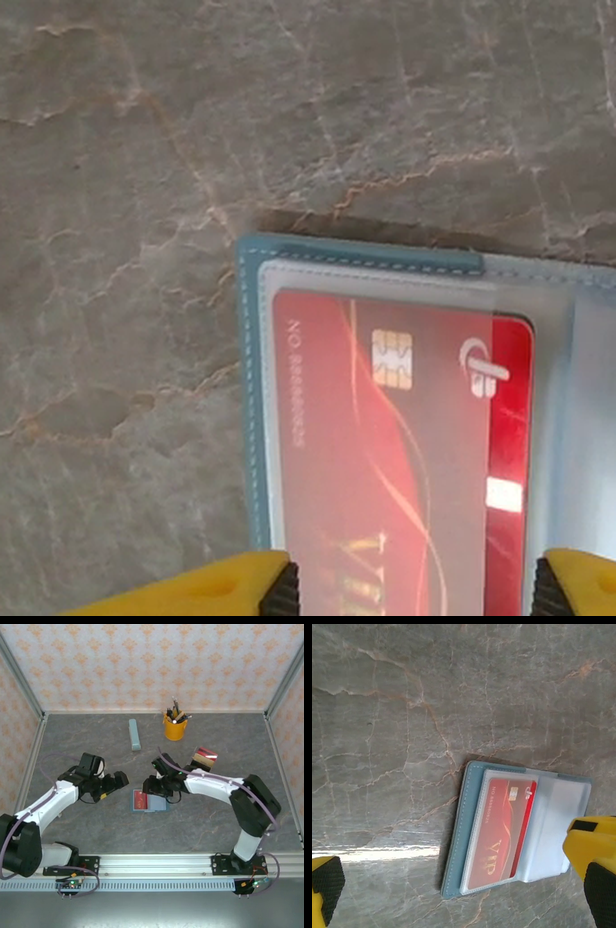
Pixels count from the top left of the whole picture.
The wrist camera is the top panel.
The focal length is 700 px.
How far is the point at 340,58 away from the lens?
0.135m

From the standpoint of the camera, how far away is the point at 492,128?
118mm

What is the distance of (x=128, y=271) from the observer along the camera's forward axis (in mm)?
194

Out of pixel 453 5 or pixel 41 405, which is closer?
pixel 453 5

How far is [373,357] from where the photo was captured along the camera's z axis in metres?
0.132

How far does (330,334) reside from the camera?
0.450 feet

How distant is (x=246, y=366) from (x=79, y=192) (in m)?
0.072

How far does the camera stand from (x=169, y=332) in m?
0.188

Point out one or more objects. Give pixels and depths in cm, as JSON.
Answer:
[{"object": "red card", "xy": [398, 502], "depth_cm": 13.5}]

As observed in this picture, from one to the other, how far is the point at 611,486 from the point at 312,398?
0.200 ft

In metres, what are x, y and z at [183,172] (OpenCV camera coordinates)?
(-0.029, -0.032, 0.171)

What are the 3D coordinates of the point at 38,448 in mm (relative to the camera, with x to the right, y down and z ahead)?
(-88, 47, 246)

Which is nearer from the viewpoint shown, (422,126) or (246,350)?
(422,126)

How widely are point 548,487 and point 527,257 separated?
4.0cm

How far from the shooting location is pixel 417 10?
0.122m

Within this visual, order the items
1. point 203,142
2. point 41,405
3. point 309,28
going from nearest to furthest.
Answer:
point 309,28 < point 203,142 < point 41,405

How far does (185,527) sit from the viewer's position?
203 mm

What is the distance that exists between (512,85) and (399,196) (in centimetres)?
3.0
